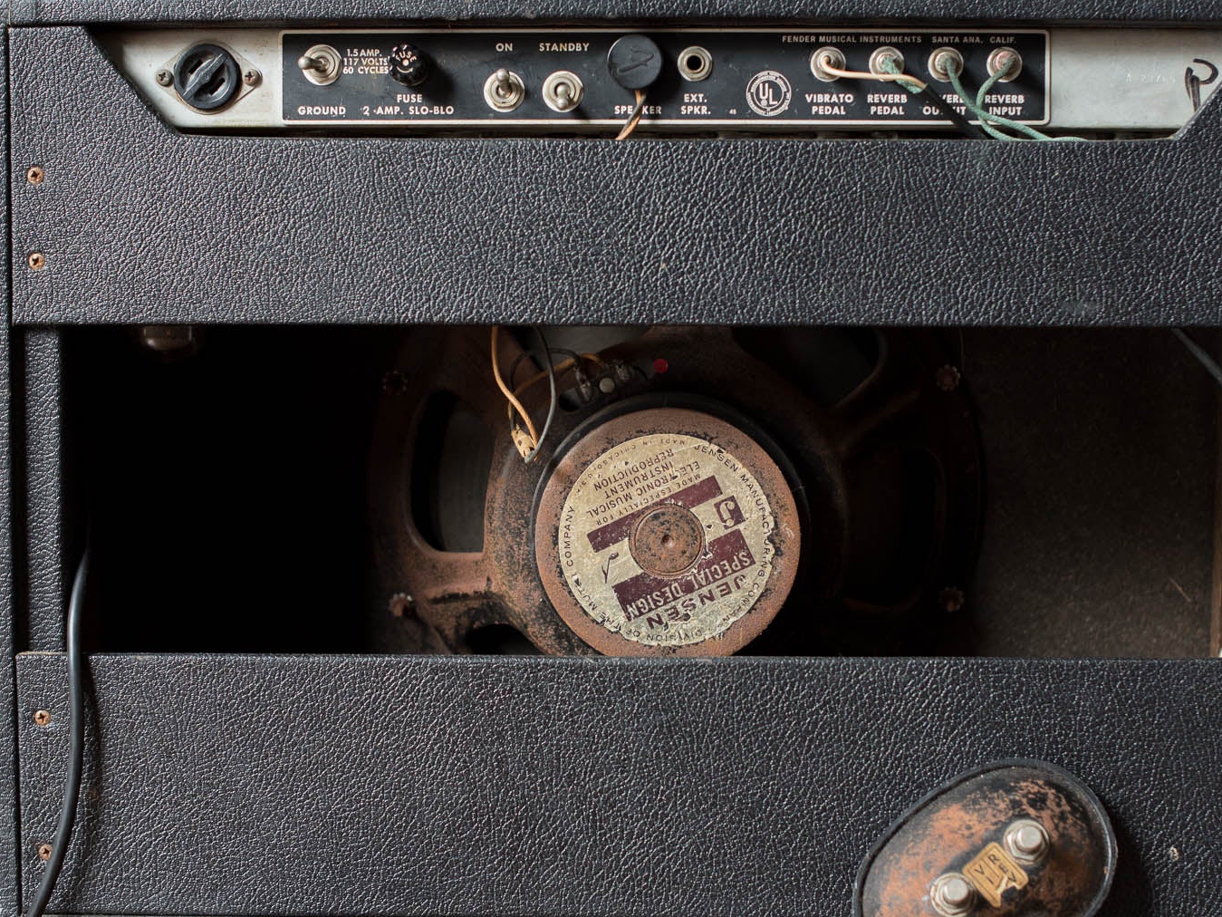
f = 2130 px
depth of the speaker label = 99 cm
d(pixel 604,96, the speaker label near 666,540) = 21 cm
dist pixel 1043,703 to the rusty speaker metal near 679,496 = 20 cm
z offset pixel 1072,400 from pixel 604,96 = 20 cm
